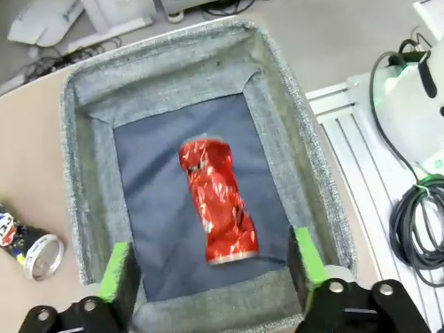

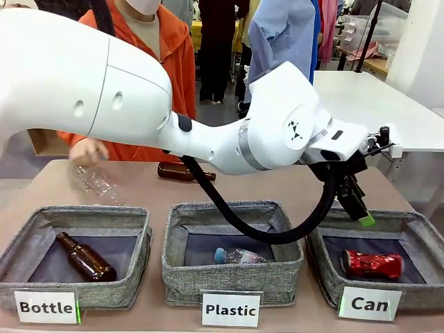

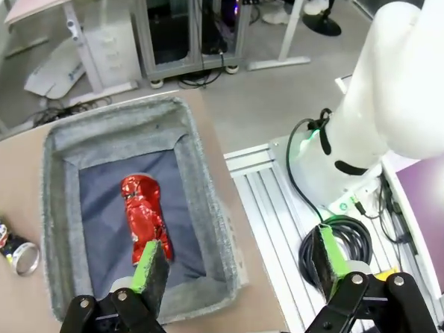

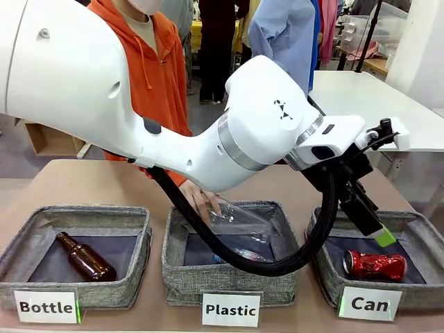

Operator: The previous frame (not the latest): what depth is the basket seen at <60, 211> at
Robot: 13.4 in
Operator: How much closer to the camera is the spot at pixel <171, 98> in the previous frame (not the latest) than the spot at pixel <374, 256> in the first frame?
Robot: 2.8 in
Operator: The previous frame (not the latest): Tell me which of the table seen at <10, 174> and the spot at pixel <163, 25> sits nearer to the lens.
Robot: the table seen at <10, 174>
